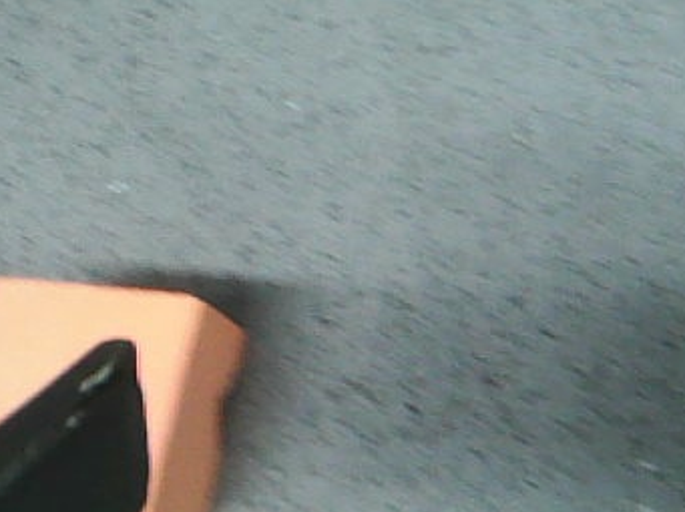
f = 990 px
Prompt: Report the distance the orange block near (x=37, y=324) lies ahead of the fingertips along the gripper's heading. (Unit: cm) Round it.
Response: around 14 centimeters

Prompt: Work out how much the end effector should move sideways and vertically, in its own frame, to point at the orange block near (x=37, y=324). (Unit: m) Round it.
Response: left: 0.11 meters, down: 0.07 meters

